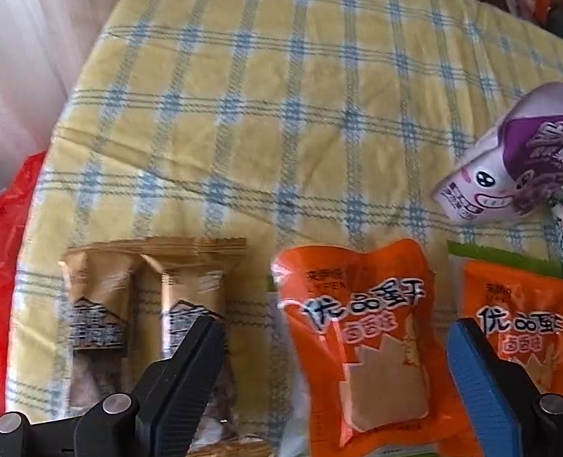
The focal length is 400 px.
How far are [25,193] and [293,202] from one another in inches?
8.52

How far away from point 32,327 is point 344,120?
170mm

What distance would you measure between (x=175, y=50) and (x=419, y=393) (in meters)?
0.195

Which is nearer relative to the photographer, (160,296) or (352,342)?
(352,342)

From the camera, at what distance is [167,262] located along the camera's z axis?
0.142 m

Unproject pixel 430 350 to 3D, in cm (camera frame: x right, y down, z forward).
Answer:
(5.3, 4.5, 13.4)

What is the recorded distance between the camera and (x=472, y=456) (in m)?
0.124

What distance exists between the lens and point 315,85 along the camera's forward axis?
192 millimetres

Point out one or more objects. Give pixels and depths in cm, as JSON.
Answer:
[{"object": "yellow checked tablecloth", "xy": [306, 61], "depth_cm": 19.7}, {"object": "smaller orange packet", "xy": [523, 328], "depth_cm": 13.2}, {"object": "large orange packet", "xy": [357, 341], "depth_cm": 12.7}]

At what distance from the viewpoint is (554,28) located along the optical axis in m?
0.507

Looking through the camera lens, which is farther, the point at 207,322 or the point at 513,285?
the point at 513,285

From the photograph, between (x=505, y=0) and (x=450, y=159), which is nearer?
(x=450, y=159)

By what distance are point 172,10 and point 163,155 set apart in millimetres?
99

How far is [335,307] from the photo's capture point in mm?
133

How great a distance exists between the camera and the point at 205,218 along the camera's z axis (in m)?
0.162

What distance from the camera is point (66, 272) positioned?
0.454ft

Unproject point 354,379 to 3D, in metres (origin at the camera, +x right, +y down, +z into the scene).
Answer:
(0.023, 0.049, 0.123)

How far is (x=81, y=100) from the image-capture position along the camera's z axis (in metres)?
0.176
